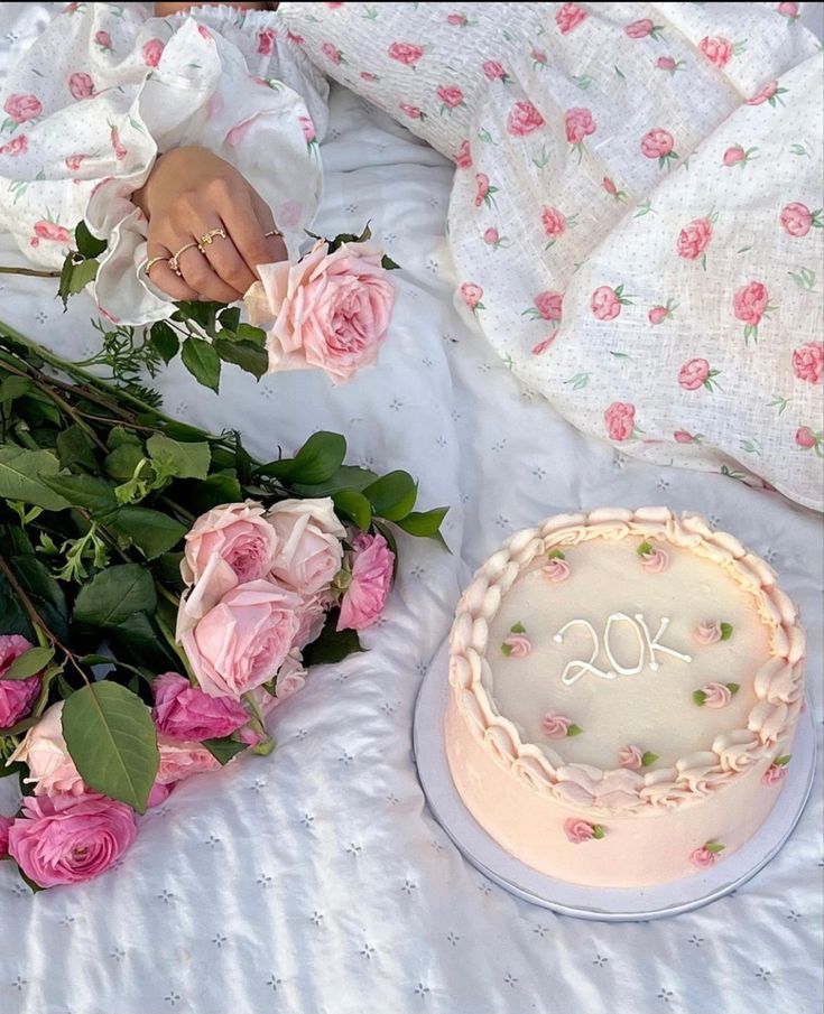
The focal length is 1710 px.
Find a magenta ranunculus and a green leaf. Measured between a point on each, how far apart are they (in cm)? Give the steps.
Magenta ranunculus: pixel (70, 837), depth ≈ 93.8 cm
Green leaf: pixel (112, 742), depth ≈ 89.8 cm
Difference in the image plane ≈ 6.5 cm
Depth difference = 93.8 - 89.8 = 4.0 cm
Distance = sqrt(difference in the image plane^2 + depth difference^2) = sqrt(6.5^2 + 4.0^2) = 7.6 cm
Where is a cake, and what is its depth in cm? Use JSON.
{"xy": [623, 695], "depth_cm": 97.6}
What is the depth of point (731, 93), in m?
1.166
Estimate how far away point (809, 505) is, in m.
1.144
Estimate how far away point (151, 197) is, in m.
1.087
